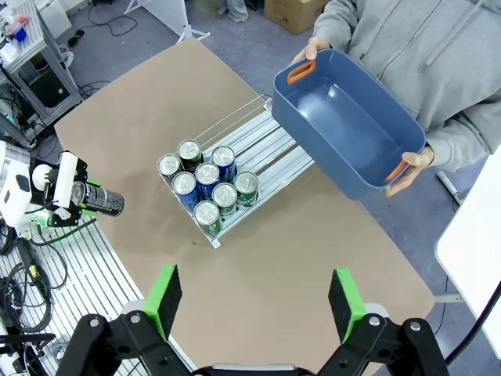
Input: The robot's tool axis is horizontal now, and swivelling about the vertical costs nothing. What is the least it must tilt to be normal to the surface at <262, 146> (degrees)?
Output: approx. 89 deg
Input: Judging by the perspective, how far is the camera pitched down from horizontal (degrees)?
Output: approx. 70 deg
